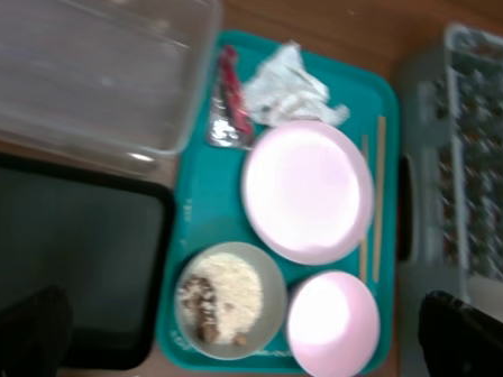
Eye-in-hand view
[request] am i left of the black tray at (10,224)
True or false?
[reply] False.
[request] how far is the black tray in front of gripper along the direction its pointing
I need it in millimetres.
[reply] 238 mm.
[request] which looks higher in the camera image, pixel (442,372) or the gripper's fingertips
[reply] The gripper's fingertips.
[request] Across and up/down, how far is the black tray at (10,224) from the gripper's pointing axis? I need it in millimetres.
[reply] 240 mm left, then 135 mm down.
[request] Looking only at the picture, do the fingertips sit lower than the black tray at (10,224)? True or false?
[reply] True.
